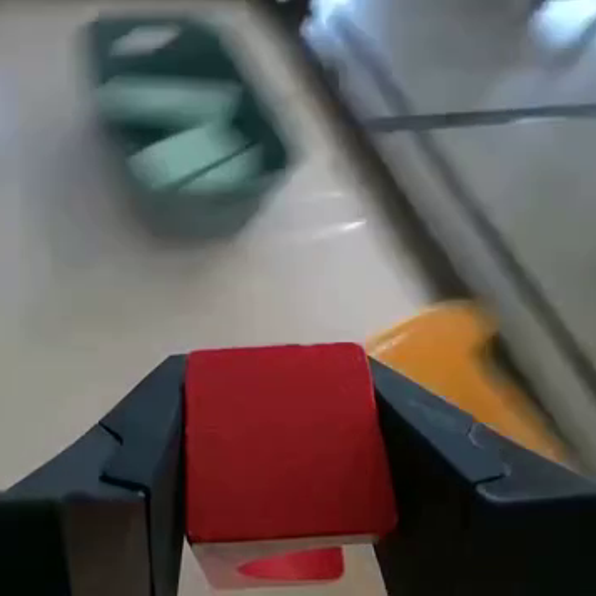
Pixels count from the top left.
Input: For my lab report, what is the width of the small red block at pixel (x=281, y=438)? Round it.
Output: 3 cm
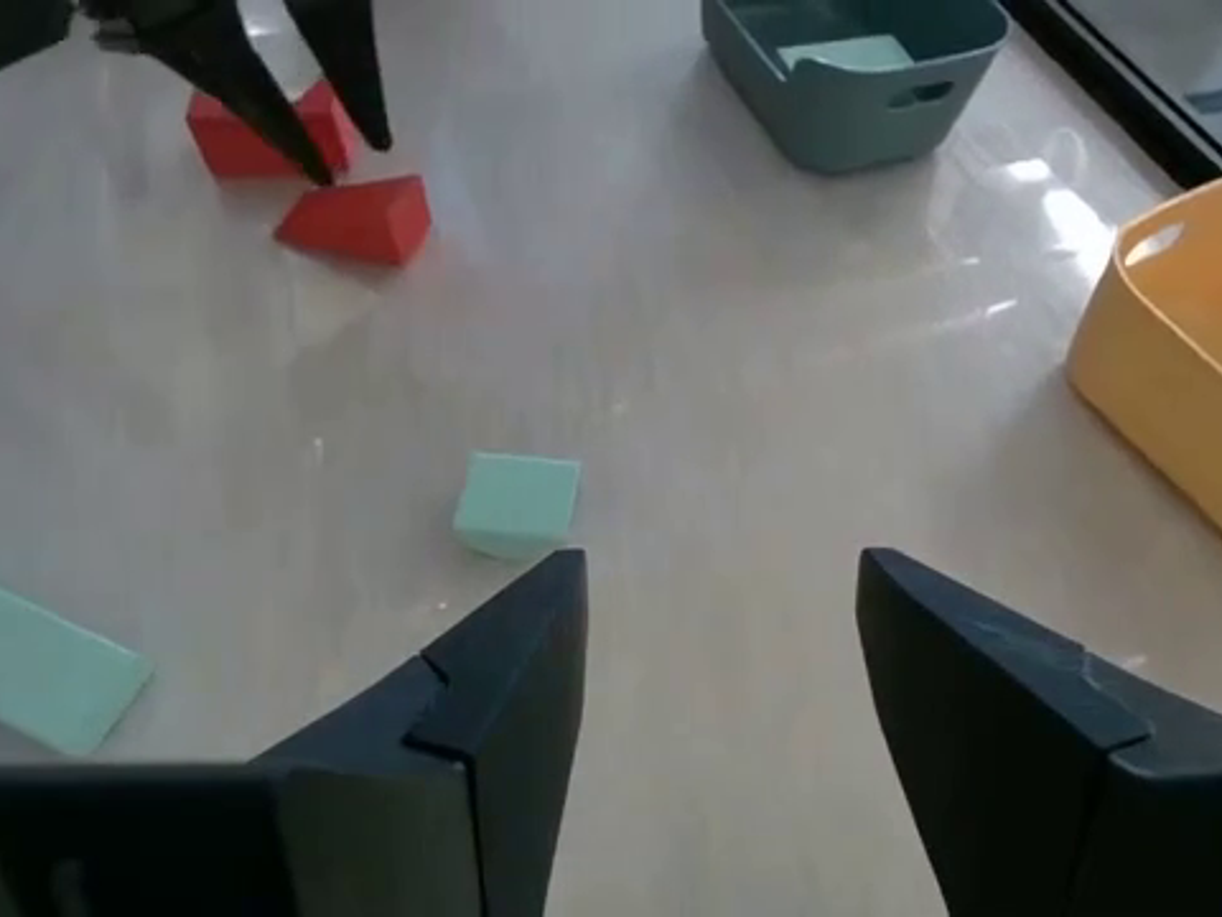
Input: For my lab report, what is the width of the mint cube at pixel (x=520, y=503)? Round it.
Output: 4 cm
